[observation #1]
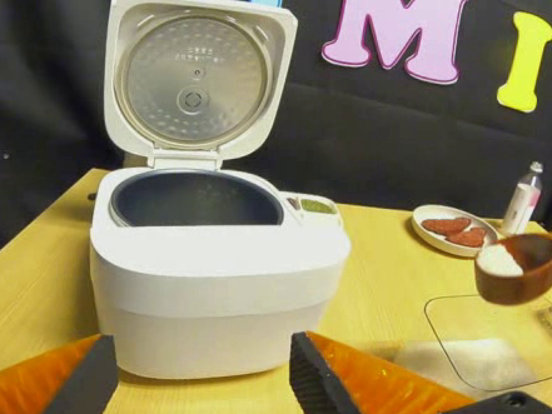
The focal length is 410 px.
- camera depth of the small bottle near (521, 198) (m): 0.794
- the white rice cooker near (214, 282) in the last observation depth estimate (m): 0.305
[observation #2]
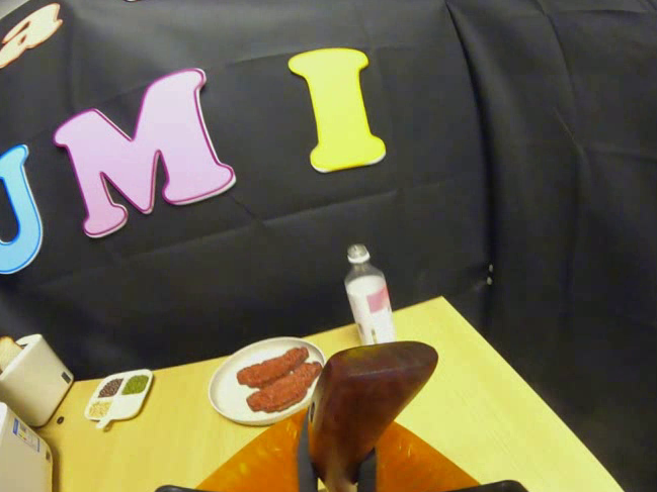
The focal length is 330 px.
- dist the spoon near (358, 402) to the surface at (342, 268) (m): 0.639
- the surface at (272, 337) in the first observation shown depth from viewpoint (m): 0.362
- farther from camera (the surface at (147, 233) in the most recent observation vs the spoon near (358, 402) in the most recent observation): surface at (147, 233) in the most recent observation
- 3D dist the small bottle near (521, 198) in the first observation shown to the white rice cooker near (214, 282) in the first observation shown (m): 0.787
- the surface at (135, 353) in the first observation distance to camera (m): 0.333
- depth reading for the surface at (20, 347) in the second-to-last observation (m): 0.344
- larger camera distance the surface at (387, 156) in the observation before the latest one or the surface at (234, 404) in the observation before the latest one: surface at (387, 156) in the observation before the latest one
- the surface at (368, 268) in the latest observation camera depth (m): 0.474
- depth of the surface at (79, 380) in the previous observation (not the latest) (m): 0.103
